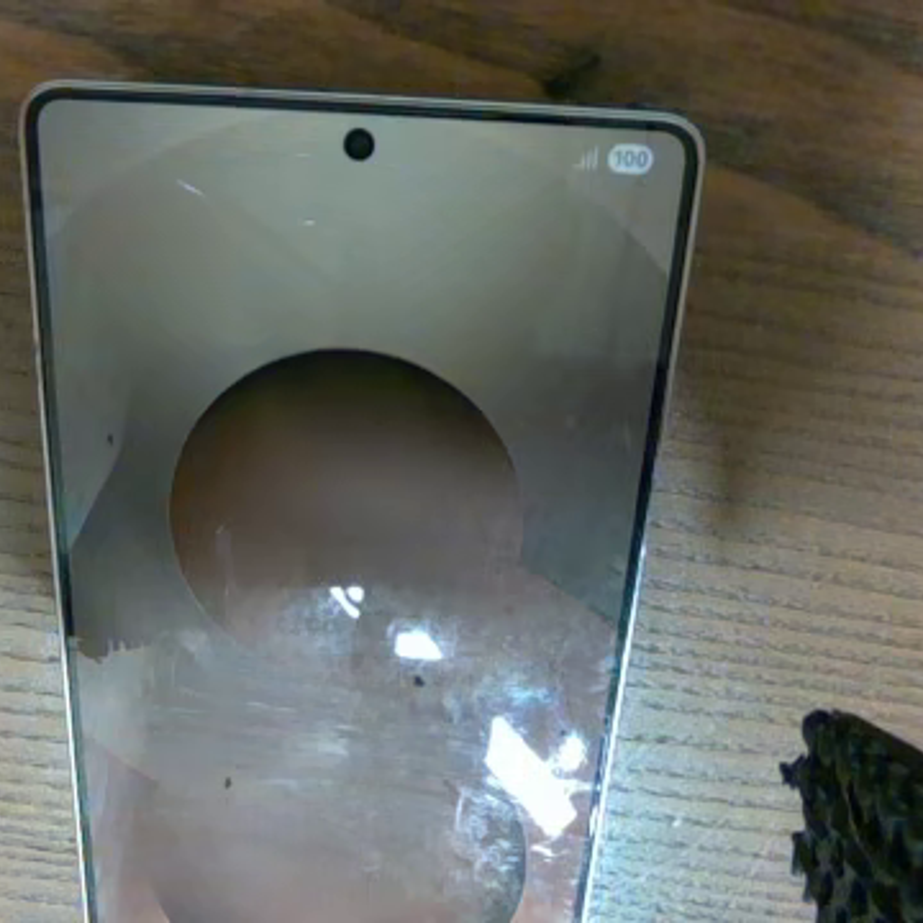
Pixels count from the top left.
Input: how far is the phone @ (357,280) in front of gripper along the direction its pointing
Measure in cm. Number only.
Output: 2.7
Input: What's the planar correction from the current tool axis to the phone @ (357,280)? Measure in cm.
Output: left: 0.5; up: 4.8
